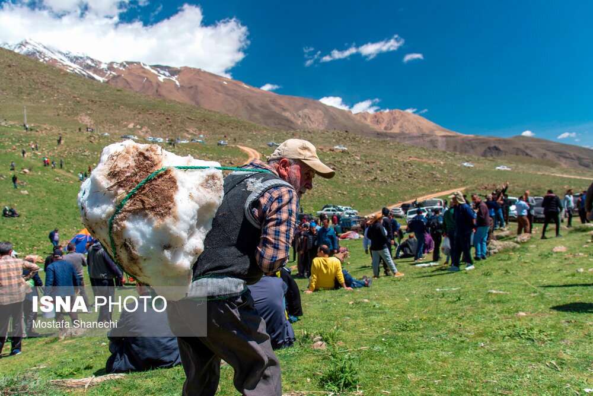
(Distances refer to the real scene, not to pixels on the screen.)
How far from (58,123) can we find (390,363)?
70060 mm

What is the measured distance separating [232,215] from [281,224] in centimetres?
29

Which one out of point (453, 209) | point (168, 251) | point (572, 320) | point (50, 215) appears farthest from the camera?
point (50, 215)

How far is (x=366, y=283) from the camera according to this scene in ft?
31.4

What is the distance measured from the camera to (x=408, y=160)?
6406 centimetres

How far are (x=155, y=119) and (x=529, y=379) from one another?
7973 cm

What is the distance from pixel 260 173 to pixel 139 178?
0.69 metres

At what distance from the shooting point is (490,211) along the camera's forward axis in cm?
1680

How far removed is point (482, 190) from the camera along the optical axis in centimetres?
4841

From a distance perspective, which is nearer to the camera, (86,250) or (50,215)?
(86,250)

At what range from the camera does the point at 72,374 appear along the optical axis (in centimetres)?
495

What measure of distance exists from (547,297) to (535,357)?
3.04 metres

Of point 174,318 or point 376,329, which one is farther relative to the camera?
point 376,329

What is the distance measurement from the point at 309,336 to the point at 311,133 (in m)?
76.1

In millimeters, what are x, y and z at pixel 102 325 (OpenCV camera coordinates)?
(-3926, 2585, 7895)

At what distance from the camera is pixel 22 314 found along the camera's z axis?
711 centimetres

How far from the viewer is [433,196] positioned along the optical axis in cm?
4659

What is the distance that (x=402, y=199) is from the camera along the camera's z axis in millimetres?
46812

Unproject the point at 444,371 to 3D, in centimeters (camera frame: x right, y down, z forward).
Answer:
(139, 163, 366)

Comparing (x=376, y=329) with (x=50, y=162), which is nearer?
(x=376, y=329)

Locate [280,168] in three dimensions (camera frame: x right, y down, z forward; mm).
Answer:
(-108, -196, 2580)

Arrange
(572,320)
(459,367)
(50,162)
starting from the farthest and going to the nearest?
1. (50,162)
2. (572,320)
3. (459,367)

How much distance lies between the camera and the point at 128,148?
2.09 metres
